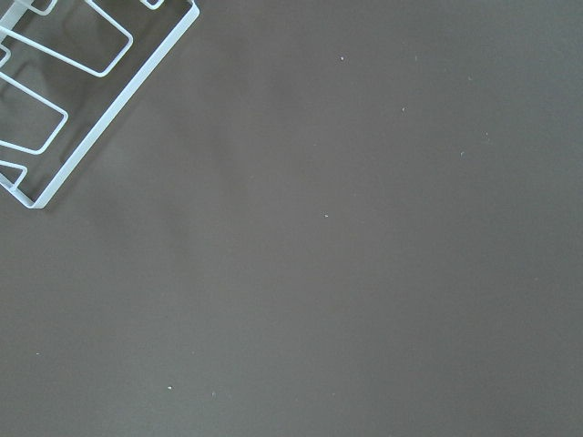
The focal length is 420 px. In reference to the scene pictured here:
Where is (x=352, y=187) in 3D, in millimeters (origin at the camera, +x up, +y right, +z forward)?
(29, 51, 356)

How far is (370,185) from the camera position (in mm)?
355

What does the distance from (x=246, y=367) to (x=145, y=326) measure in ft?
0.315

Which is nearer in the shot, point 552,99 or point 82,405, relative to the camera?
point 552,99

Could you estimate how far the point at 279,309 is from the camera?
36.2cm

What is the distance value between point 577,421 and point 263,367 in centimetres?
26.1

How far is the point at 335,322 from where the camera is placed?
0.358 meters

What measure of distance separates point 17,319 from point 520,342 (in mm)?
437

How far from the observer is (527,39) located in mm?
343

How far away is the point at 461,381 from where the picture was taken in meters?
0.350

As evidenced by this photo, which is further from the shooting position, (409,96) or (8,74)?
(8,74)

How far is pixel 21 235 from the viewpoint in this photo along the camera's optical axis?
1.251ft

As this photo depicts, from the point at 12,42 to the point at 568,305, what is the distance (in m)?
0.531

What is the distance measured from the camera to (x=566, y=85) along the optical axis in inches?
13.42

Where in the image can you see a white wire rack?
(73, 82)

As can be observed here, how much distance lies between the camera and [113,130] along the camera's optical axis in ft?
1.224

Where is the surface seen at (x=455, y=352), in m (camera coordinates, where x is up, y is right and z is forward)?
(-0.109, 0.136, 0.350)
